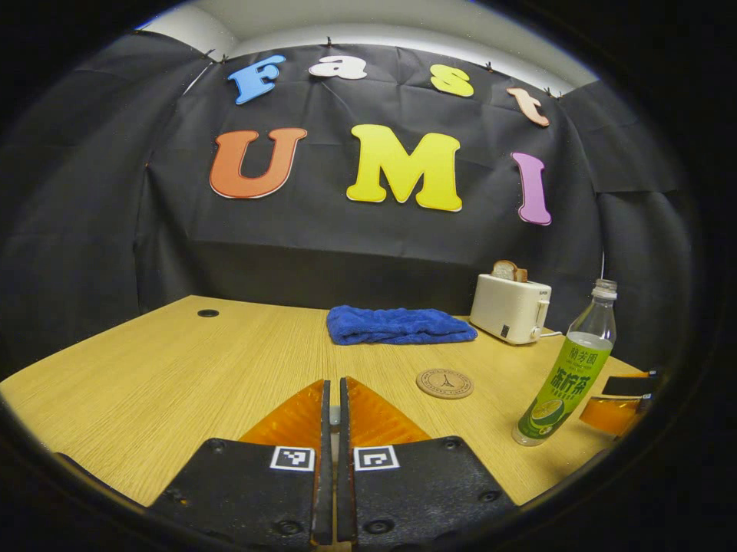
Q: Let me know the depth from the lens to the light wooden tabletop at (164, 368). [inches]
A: The light wooden tabletop at (164, 368) sits about 9.0 inches away.
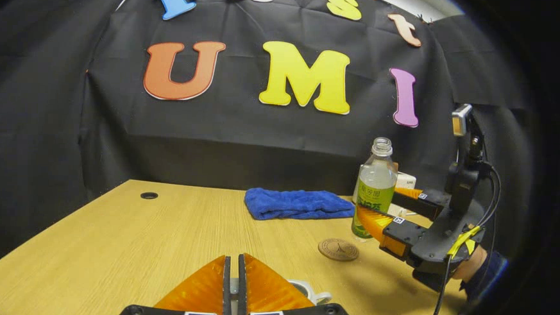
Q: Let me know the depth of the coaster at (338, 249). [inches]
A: The coaster at (338, 249) sits about 14.5 inches away.
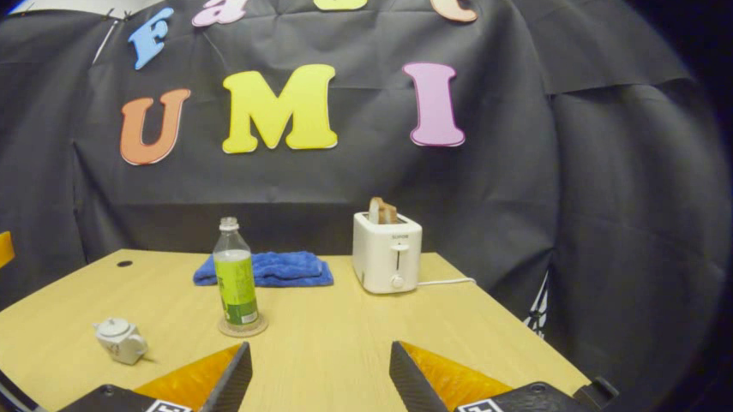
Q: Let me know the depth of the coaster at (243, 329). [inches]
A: The coaster at (243, 329) sits about 15.7 inches away.
